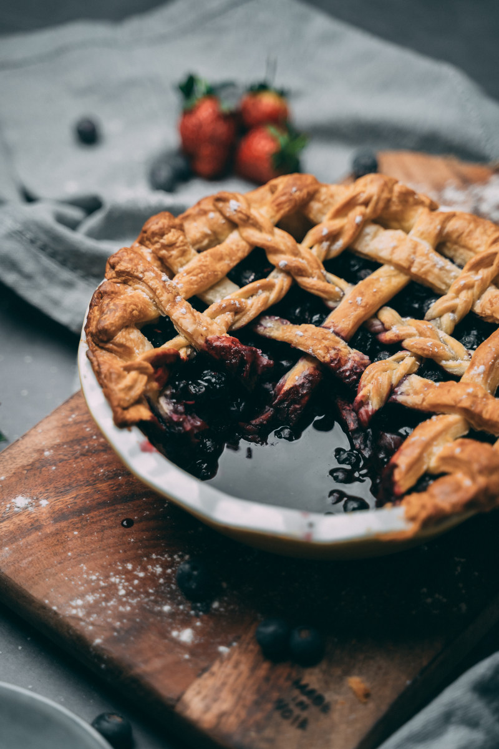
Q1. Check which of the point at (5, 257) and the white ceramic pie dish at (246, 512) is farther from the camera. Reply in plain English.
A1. For the point at (5, 257) versus the white ceramic pie dish at (246, 512), the deeper object is the point at (5, 257).

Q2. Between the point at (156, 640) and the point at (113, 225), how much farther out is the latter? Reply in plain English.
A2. Subtracting the depth of the point at (156, 640) from that of the point at (113, 225) gives 18.8 centimeters.

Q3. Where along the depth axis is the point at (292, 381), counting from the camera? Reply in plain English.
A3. The distance between the lens and the point at (292, 381) is 52.7 centimeters.

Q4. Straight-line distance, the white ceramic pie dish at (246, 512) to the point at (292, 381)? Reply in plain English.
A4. The vector from the white ceramic pie dish at (246, 512) to the point at (292, 381) has a length of 8.2 centimeters.

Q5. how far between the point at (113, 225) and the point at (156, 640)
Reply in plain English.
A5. The distance of the point at (113, 225) from the point at (156, 640) is about 31.0 centimeters.

